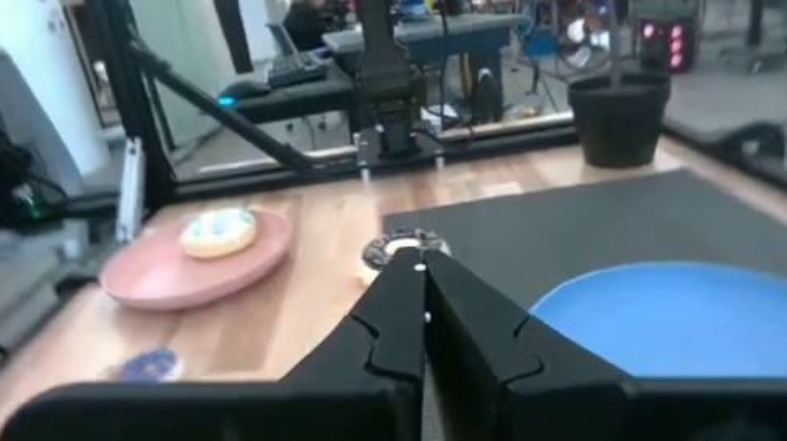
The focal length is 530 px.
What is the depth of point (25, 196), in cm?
78.0
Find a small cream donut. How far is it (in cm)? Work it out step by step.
Location: (218, 234)
Opposite edges: (180, 240), (255, 227)
Apparent size = √((255 − 180)² + (240 − 227)²) = 76 px
Actual size ≈ 7.7 cm
Distance from the camera = focal length × actual size / apparent size = 530 × 7.7 / 76 = 53.7 cm
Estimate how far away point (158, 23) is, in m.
3.351
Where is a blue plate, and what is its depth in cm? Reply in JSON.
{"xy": [680, 320], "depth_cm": 34.7}
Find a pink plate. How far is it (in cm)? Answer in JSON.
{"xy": [153, 279], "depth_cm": 54.7}
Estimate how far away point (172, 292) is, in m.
0.512
